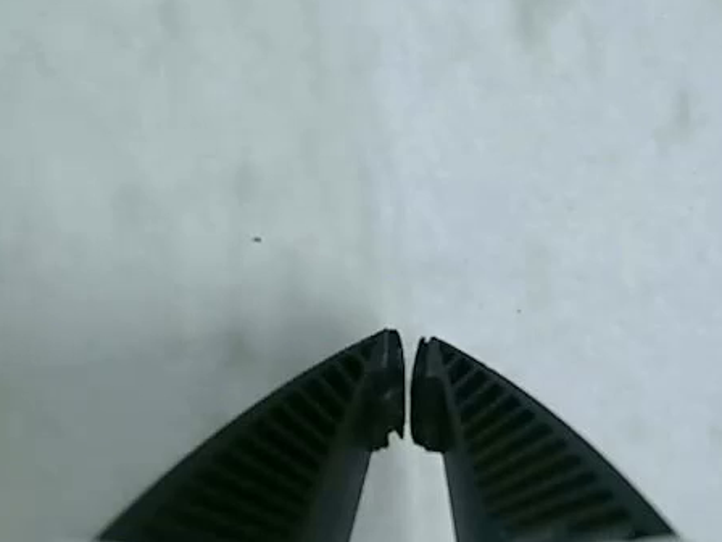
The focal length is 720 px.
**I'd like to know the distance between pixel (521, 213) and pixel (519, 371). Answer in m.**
0.032 m

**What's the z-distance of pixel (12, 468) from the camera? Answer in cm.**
12.9 cm

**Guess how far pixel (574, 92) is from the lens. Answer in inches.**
5.8 in

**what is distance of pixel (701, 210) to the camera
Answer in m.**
0.153 m

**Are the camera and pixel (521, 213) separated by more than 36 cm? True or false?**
false

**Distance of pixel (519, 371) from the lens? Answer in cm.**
14.5 cm

